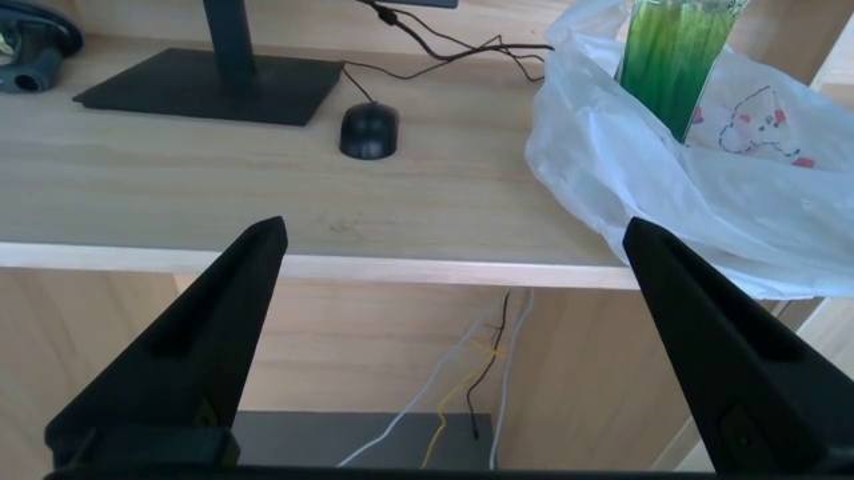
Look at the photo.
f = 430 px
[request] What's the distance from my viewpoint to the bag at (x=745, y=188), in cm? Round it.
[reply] 22
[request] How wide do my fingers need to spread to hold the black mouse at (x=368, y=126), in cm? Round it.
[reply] 5
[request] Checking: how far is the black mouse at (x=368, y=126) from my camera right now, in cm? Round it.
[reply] 38
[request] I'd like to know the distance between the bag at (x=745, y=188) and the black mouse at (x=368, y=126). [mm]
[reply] 276
